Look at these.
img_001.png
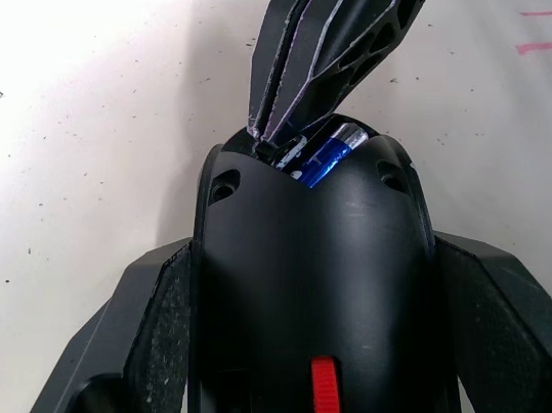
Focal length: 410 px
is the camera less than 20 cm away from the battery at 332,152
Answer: yes
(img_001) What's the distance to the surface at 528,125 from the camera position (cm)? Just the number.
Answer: 13.1
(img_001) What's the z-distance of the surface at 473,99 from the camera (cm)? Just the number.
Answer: 13.7
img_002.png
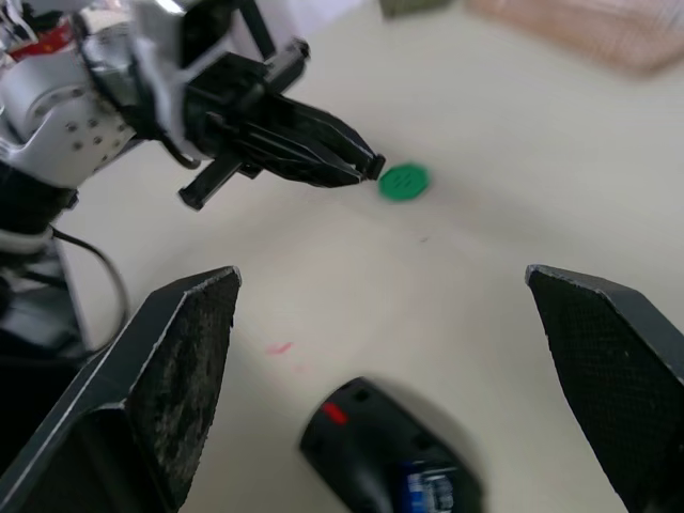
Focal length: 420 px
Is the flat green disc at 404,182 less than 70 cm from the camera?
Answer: yes
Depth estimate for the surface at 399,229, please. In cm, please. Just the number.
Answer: 34.8
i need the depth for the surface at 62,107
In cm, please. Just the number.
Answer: 24.5
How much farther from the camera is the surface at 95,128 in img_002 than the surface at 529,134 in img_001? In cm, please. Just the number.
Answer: 13.5
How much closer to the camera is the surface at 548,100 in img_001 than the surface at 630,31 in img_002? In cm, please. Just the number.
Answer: 27.5
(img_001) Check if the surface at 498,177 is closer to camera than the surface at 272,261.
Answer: no
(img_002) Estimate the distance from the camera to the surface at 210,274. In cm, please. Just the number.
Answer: 9.2
